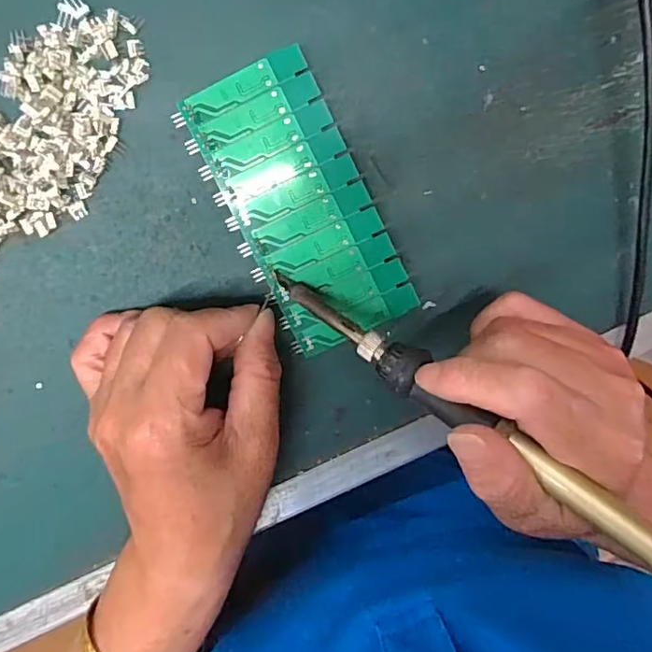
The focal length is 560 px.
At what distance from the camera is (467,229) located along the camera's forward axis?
289 millimetres

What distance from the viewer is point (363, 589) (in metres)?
0.285

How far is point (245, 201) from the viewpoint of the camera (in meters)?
0.262

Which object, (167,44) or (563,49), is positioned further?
(563,49)

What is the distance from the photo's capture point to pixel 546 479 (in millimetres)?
220

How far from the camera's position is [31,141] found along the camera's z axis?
244mm

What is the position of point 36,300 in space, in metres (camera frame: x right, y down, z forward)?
(-0.142, -0.014, 0.266)

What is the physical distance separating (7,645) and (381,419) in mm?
224

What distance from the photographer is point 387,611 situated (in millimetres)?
270

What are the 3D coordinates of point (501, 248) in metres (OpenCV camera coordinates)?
(0.090, -0.043, 0.293)

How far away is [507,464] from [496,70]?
187mm

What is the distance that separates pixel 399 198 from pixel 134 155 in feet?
0.434

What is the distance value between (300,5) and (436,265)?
146mm

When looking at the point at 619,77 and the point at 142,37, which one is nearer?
the point at 142,37

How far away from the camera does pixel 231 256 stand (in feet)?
0.899

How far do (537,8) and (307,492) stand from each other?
273 millimetres

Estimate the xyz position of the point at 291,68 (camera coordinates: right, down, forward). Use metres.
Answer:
(-0.016, -0.121, 0.245)

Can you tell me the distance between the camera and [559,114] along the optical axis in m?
0.280

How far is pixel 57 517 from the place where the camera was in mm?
297

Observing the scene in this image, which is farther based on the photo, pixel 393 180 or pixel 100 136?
pixel 393 180

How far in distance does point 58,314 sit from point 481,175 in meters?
0.223
